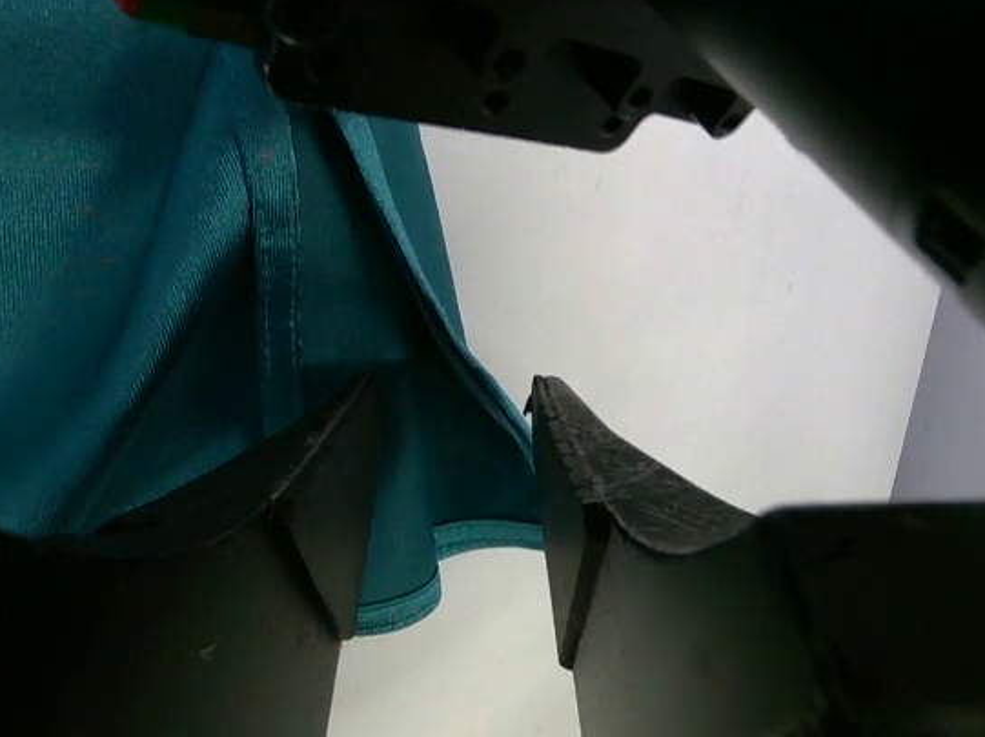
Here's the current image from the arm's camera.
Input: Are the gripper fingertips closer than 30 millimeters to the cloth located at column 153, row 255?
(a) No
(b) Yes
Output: a
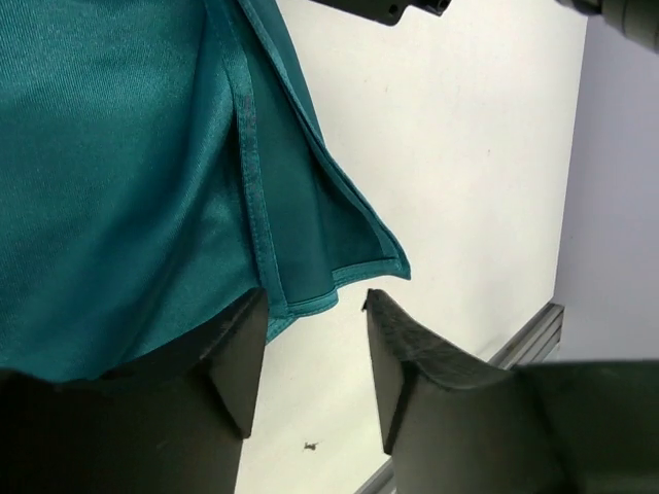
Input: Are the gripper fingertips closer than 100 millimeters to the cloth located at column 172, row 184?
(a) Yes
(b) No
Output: a
